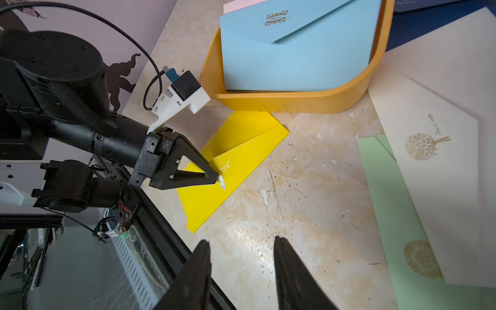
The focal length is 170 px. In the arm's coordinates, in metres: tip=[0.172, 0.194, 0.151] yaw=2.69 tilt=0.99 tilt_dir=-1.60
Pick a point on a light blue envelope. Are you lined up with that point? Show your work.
Light blue envelope: at (297, 45)
Where the gripper would land if lowered straight down: (306, 238)
Gap right in the picture ≈ 0.031 m, ignoring height (the point only appears left of the landing spot because of the viewpoint)
Gap up in the picture ≈ 0.216 m
Picture right, in the arm's axes = (cos(yaw), sin(yaw)) = (cos(2.69), sin(2.69)) = (-0.900, 0.436)
Picture up, in the arm's axes = (-sin(yaw), cos(yaw)) = (-0.436, -0.900)
Move = gap right · picture right + gap up · picture up = 0.031 · (-0.900, 0.436) + 0.216 · (-0.436, -0.900) = (-0.122, -0.181) m
Target = tip + move = (0.172, 0.194) + (-0.122, -0.181) = (0.050, 0.013) m
Distance to move = √((-0.122)² + (-0.181)²) = 0.218 m
Lined up (within 0.02 m)? 0.218 ≥ 0.02, so no
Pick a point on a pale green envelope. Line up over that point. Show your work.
Pale green envelope: at (424, 293)
Where the gripper would land if lowered straight down: (306, 238)
Gap right in the picture ≈ 0.091 m
Gap up in the picture ≈ -0.037 m
Picture right, in the arm's axes = (cos(yaw), sin(yaw)) = (cos(2.69), sin(2.69)) = (-0.900, 0.436)
Picture up, in the arm's axes = (-sin(yaw), cos(yaw)) = (-0.436, -0.900)
Move = gap right · picture right + gap up · picture up = 0.091 · (-0.900, 0.436) + (-0.037) · (-0.436, -0.900) = (-0.066, 0.073) m
Target = tip + move = (0.172, 0.194) + (-0.066, 0.073) = (0.106, 0.267) m
Distance to move = √((-0.066)² + 0.073²) = 0.098 m
Lined up before moving (within 0.02 m)? 0.098 ≥ 0.02, so no
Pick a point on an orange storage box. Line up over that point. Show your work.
Orange storage box: at (329, 101)
Where the gripper would land if lowered straight down: (306, 238)
Gap right in the picture ≈ 0.054 m
Gap up in the picture ≈ 0.127 m
Picture right, in the arm's axes = (cos(yaw), sin(yaw)) = (cos(2.69), sin(2.69)) = (-0.900, 0.436)
Picture up, in the arm's axes = (-sin(yaw), cos(yaw)) = (-0.436, -0.900)
Move = gap right · picture right + gap up · picture up = 0.054 · (-0.900, 0.436) + 0.127 · (-0.436, -0.900) = (-0.104, -0.091) m
Target = tip + move = (0.172, 0.194) + (-0.104, -0.091) = (0.068, 0.103) m
Distance to move = √((-0.104)² + (-0.091)²) = 0.138 m
Lined up before moving (within 0.02 m)? 0.138 ≥ 0.02, so no
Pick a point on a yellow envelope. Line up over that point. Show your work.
Yellow envelope: at (252, 132)
Where the gripper would land if lowered straight down: (306, 238)
Gap right in the picture ≈ -0.068 m
Gap up in the picture ≈ 0.146 m
Picture right, in the arm's axes = (cos(yaw), sin(yaw)) = (cos(2.69), sin(2.69)) = (-0.900, 0.436)
Picture up, in the arm's axes = (-sin(yaw), cos(yaw)) = (-0.436, -0.900)
Move = gap right · picture right + gap up · picture up = -0.068 · (-0.900, 0.436) + 0.146 · (-0.436, -0.900) = (-0.002, -0.161) m
Target = tip + move = (0.172, 0.194) + (-0.002, -0.161) = (0.170, 0.033) m
Distance to move = √((-0.002)² + (-0.161)²) = 0.161 m
Lined up before moving (within 0.02 m)? 0.161 ≥ 0.02, so no
